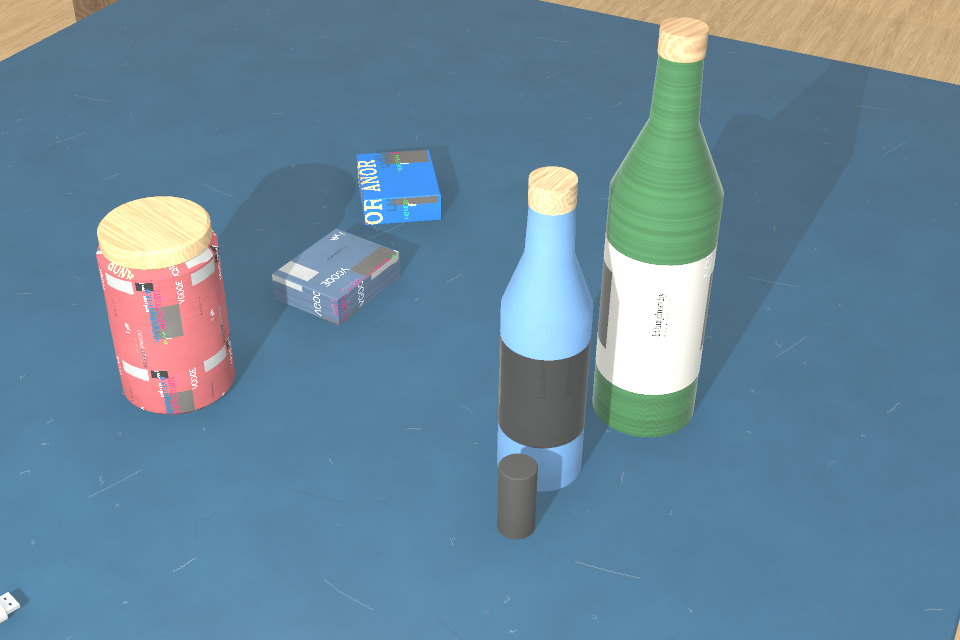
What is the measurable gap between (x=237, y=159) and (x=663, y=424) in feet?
1.815

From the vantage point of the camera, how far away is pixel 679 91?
799 mm

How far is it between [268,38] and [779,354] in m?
0.772

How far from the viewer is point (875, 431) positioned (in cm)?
94.4

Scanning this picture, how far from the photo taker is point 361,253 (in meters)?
1.082

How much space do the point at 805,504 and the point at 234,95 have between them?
789 millimetres

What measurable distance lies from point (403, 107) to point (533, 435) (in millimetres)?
598

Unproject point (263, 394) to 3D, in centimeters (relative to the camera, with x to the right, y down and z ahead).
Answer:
(-16.4, 5.6, 97.1)

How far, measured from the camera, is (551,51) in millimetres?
1480

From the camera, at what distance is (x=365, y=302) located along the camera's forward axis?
41.94 inches

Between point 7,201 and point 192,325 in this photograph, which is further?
point 7,201

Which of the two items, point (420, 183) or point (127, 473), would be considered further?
point (420, 183)

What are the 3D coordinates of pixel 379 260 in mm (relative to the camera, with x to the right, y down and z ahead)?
(-84, -50, 1074)

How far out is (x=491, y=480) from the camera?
89.7cm

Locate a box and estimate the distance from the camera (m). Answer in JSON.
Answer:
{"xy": [336, 276], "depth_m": 1.054}

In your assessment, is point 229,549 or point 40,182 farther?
point 40,182

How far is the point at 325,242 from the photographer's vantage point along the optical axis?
1096mm

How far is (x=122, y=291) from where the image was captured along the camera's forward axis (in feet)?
2.898
